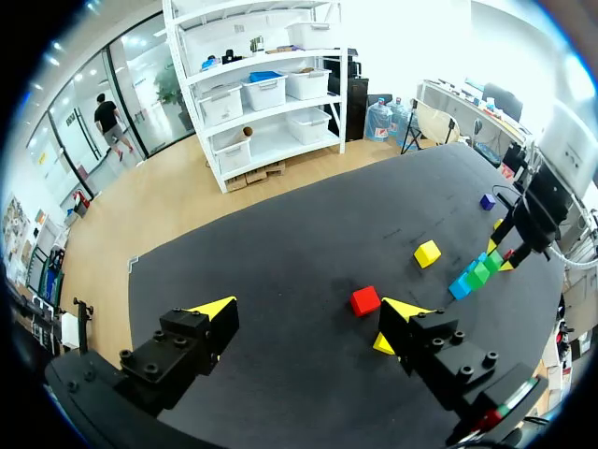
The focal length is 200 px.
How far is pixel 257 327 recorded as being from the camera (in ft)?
0.818

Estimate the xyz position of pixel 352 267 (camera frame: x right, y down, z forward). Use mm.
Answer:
(70, 62, 299)

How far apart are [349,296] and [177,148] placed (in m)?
3.047

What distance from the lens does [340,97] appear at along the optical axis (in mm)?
1308

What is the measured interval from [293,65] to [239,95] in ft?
2.456

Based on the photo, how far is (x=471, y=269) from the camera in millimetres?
230

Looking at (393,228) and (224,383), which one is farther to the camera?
(393,228)

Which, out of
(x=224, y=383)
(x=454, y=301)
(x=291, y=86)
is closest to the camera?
(x=224, y=383)

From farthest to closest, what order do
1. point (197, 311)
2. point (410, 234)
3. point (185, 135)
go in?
point (185, 135) → point (410, 234) → point (197, 311)

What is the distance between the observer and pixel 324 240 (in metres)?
0.332

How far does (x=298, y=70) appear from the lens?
4.122 feet

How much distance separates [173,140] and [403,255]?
3.441 metres

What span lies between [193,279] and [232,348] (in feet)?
0.460

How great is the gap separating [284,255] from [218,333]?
241mm

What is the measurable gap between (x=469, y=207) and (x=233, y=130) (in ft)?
5.109

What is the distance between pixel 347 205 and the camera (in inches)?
14.85

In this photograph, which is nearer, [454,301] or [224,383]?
[224,383]

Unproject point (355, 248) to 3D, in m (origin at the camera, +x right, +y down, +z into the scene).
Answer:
(0.079, 0.033, 0.319)

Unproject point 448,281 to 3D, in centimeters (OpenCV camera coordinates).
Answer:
(24.2, 9.0, 26.7)

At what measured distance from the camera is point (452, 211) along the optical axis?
355 millimetres

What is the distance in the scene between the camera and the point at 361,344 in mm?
228

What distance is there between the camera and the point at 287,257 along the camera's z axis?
0.316 m

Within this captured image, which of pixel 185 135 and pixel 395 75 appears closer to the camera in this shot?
pixel 395 75
